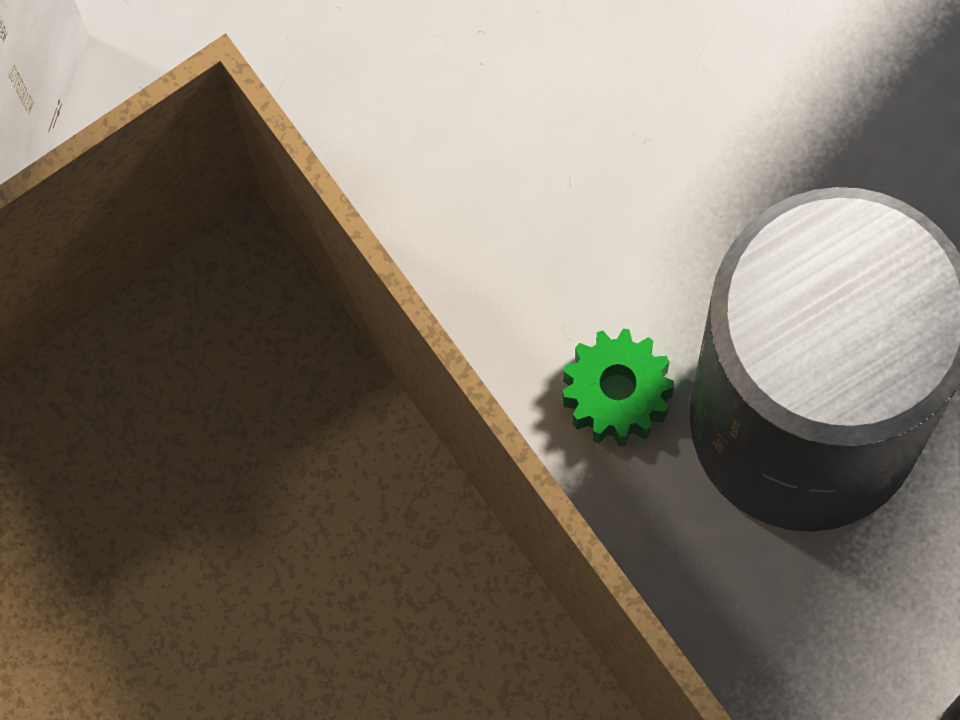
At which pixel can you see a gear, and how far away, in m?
(625, 365), 0.859 m

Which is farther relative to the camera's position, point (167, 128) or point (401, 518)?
point (401, 518)

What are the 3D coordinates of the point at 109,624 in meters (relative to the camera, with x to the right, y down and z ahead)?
(-0.104, 0.074, 0.855)

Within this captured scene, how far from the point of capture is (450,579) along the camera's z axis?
856 mm

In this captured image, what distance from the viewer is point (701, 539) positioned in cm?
86.0

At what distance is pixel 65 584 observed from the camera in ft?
2.81

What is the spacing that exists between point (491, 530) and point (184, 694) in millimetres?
97

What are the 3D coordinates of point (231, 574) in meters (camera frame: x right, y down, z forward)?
(-0.070, 0.060, 0.857)

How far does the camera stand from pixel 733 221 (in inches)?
34.74

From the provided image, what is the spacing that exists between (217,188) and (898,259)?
20.5 cm

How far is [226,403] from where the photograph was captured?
34.23 inches

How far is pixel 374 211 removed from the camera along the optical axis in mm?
885

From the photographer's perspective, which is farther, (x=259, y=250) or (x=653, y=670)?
(x=259, y=250)

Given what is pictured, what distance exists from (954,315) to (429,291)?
0.609ft

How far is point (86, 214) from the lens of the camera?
0.81 metres

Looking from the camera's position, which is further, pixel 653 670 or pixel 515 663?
pixel 515 663

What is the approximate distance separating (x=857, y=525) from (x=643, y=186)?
11.7 cm

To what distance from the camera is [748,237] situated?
0.76 m
